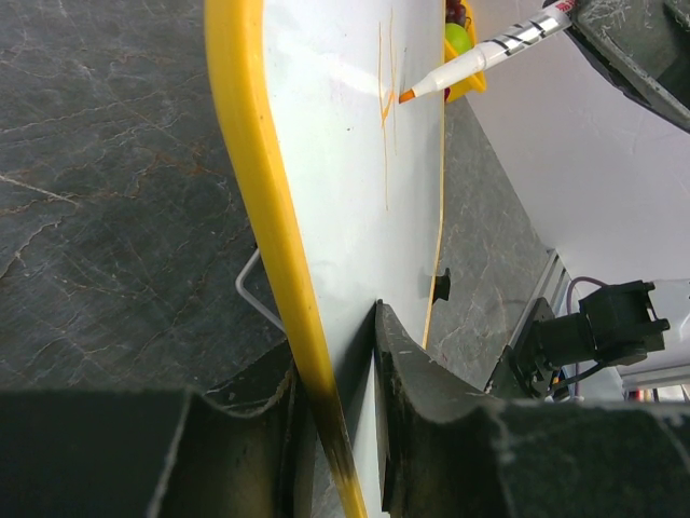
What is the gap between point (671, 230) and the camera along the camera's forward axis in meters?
0.698

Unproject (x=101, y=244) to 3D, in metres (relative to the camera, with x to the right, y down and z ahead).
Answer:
(-0.131, -0.008, 0.219)

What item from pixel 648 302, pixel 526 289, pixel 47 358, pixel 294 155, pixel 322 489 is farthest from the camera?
pixel 526 289

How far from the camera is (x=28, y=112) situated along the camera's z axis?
0.216m

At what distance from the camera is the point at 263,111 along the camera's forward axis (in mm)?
63

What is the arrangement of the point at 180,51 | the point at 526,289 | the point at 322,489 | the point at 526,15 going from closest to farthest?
the point at 322,489 → the point at 180,51 → the point at 526,289 → the point at 526,15

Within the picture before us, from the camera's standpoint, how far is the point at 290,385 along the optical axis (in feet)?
0.282

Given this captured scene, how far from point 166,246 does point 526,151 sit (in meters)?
0.693

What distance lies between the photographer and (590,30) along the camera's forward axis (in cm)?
15.8

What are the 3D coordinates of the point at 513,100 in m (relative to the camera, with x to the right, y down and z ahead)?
(0.286, -0.281, 0.742)

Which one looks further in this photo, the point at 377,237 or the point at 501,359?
the point at 501,359

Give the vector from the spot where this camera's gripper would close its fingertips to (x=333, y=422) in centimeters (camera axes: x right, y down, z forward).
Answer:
(-0.2, 1.9, -4.8)

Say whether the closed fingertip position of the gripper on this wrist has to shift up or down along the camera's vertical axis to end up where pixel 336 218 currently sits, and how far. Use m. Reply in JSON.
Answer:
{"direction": "up", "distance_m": 0.029}

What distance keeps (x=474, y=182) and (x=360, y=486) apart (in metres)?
0.579

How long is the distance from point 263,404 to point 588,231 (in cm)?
82.3

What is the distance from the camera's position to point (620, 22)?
15.8 centimetres

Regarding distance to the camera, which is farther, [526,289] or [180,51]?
[526,289]

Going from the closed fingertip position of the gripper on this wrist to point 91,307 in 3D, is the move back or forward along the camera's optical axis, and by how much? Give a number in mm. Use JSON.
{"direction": "forward", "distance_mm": 56}

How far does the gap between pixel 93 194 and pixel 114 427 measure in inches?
9.14

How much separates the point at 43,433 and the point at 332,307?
68 mm

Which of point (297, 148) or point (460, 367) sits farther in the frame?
point (460, 367)

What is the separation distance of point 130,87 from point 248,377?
0.250 meters

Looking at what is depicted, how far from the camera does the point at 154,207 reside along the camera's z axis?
0.248 m

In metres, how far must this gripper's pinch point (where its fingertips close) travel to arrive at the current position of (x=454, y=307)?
0.332

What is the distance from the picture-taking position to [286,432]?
79 millimetres

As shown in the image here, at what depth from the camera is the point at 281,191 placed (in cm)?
6.8

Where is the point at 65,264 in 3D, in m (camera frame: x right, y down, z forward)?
(-0.139, 0.002, 0.203)
